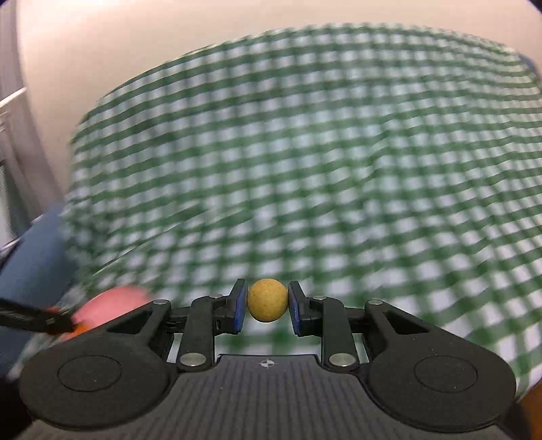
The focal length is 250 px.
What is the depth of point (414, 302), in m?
0.287
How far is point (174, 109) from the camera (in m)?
0.604
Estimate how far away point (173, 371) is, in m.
0.053
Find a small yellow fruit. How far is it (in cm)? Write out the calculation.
Location: (268, 295)
Opposite edges: (267, 278), (267, 322)
Apparent span = 322 - 278 = 44 px
Actual span ≈ 2.3 cm
Depth = focal length × actual span / apparent span = 250 × 2.3 / 44 = 13.1 cm
